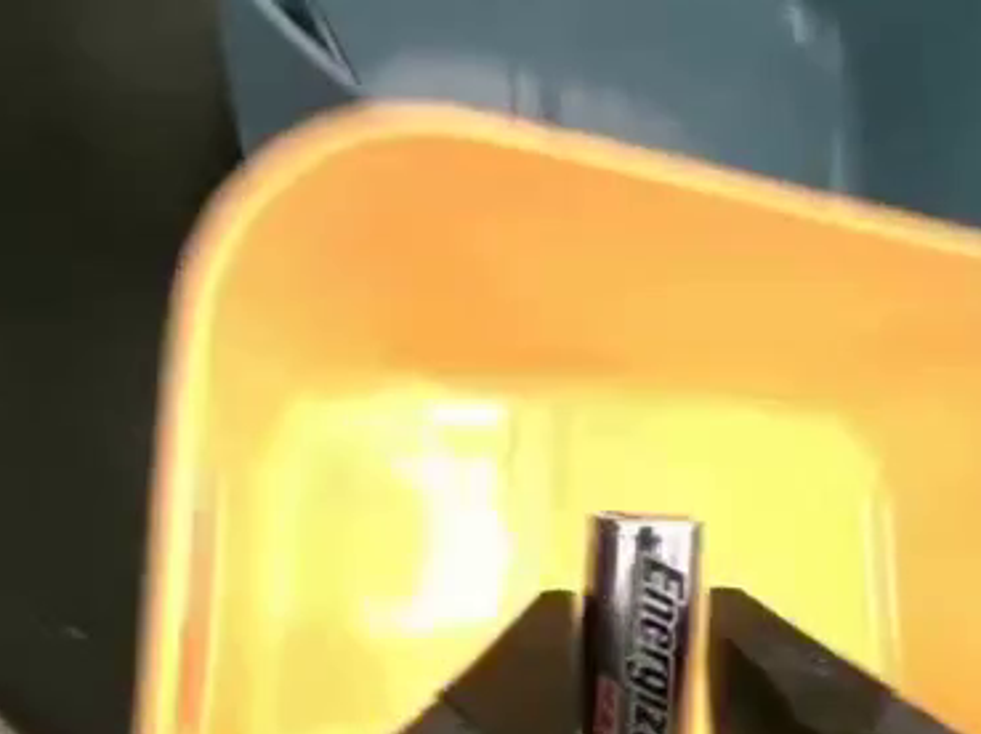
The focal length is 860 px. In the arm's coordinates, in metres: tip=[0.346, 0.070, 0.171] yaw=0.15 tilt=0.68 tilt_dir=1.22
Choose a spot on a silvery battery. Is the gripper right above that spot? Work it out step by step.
Silvery battery: pixel (639, 698)
Spot straight below the gripper: (629, 630)
Gap right in the picture: about -0.005 m
Gap up in the picture: about -0.008 m
Picture right, in the arm's axes = (cos(yaw), sin(yaw)) = (cos(0.15), sin(0.15)) = (0.989, 0.149)
Picture up, in the arm's axes = (-sin(yaw), cos(yaw)) = (-0.149, 0.989)
Move = gap right * picture right + gap up * picture up = -0.005 * (0.989, 0.149) + (-0.008) * (-0.149, 0.989) = (-0.004, -0.009) m
New position = tip + move = (0.346, 0.070) + (-0.004, -0.009) = (0.342, 0.061) m
Distance to move = sqrt((-0.004)^2 + (-0.009)^2) = 0.010 m
Lined up (within 0.02 m)? 0.010 < 0.02, so yes
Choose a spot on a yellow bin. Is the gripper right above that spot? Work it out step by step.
Yellow bin: pixel (301, 480)
Spot straight below the gripper: (629, 630)
Gap right in the picture: about -0.029 m
Gap up in the picture: about 0.049 m
Picture right, in the arm's axes = (cos(yaw), sin(yaw)) = (cos(0.15), sin(0.15)) = (0.989, 0.149)
Picture up, in the arm's axes = (-sin(yaw), cos(yaw)) = (-0.149, 0.989)
Move = gap right * picture right + gap up * picture up = -0.029 * (0.989, 0.149) + 0.049 * (-0.149, 0.989) = (-0.036, 0.044) m
New position = tip + move = (0.346, 0.070) + (-0.036, 0.044) = (0.310, 0.114) m
Distance to move = sqrt((-0.036)^2 + 0.044^2) = 0.057 m
Lined up (within 0.02 m)? 0.057 >= 0.02, so no
